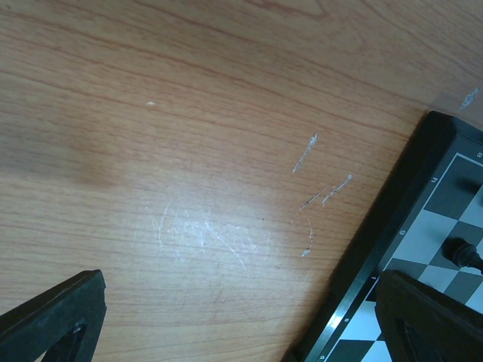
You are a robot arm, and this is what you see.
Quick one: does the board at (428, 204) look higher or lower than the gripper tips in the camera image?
higher
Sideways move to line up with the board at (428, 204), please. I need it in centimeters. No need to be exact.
right 10 cm
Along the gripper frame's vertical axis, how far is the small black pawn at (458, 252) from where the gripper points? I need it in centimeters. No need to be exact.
down 4 cm
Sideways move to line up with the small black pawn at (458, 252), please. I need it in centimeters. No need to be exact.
right 13 cm
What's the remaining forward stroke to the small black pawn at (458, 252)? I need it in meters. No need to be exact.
0.07 m
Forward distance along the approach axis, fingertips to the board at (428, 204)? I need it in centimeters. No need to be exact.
6 cm
